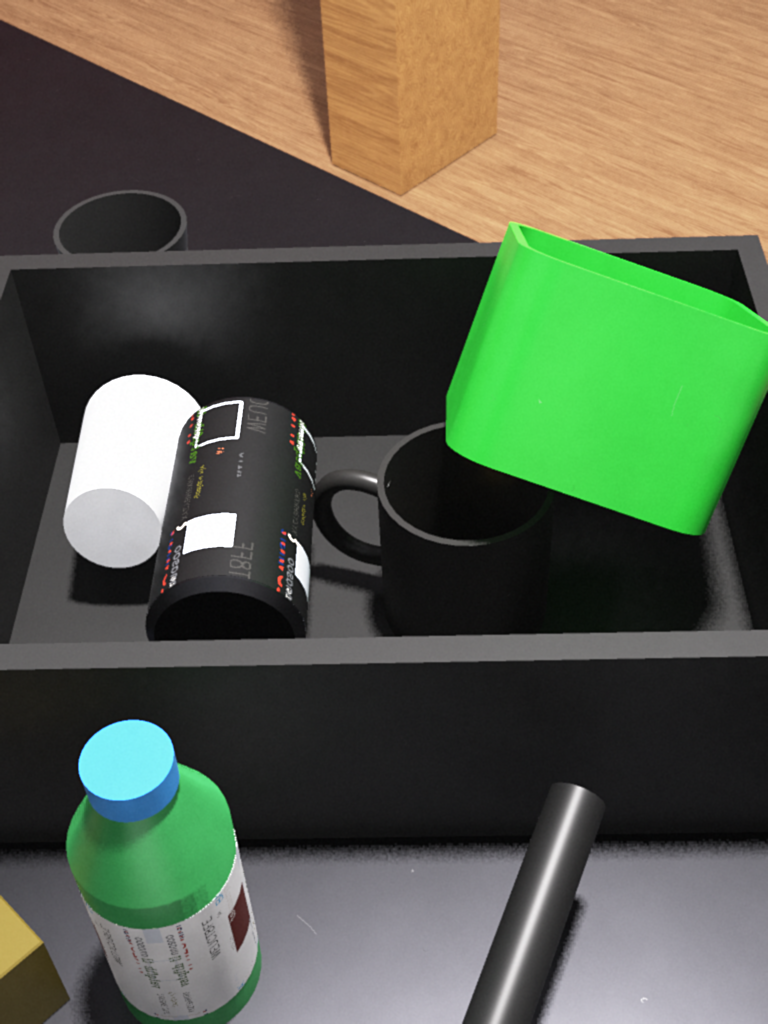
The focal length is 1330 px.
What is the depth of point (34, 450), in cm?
69.2
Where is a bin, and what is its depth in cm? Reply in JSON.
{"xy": [607, 381], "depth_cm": 52.1}
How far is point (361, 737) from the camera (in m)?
0.513
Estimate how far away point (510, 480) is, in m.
0.631
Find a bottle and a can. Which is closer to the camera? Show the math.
Bottle: pixel (163, 880), depth ~ 43.5 cm
Can: pixel (236, 527), depth ~ 54.8 cm
Depths: 43.5 < 54.8
Closer to the camera: bottle
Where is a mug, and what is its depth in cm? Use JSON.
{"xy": [443, 568], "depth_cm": 57.6}
